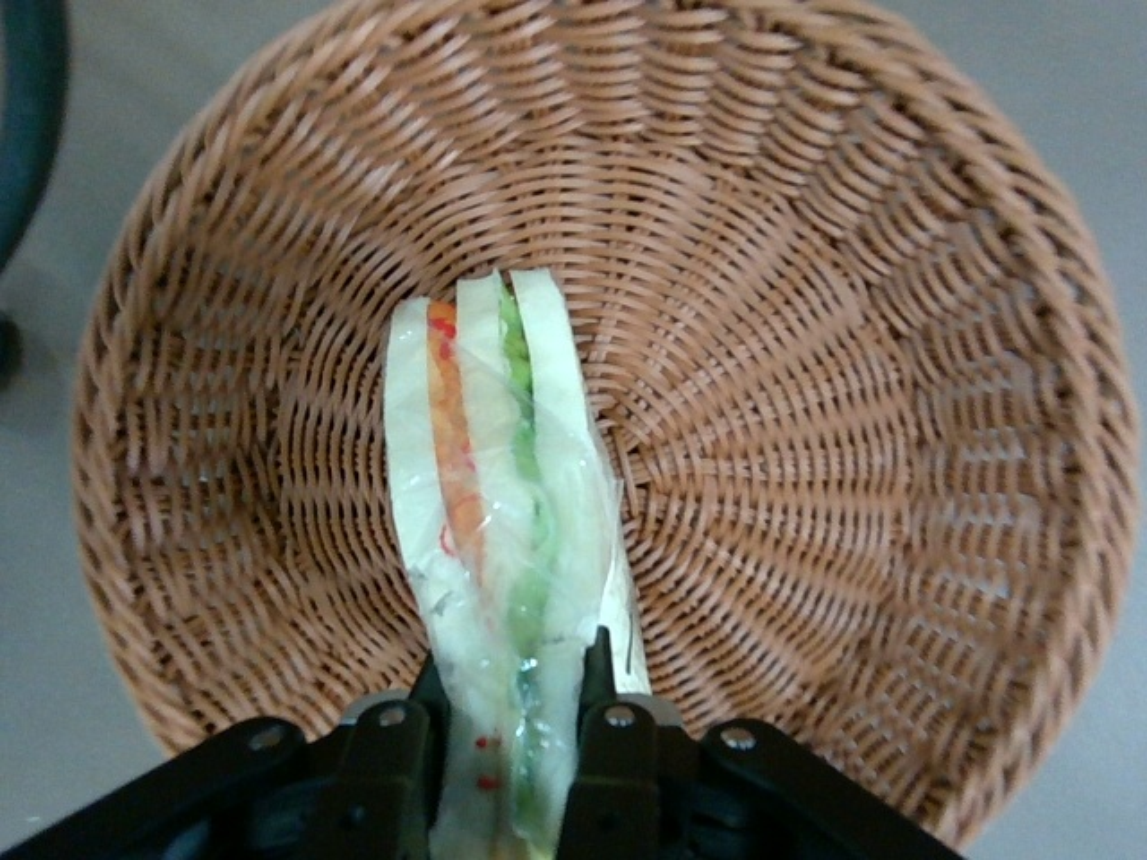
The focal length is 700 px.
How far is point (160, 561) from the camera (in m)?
0.211
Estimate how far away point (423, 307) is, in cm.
17.2
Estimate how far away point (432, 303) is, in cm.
17.3
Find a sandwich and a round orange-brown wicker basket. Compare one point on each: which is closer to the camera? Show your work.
Sandwich: at (499, 484), depth ≈ 15.0 cm
Round orange-brown wicker basket: at (861, 359), depth ≈ 21.9 cm
Comparison: 15.0 < 21.9
Answer: sandwich
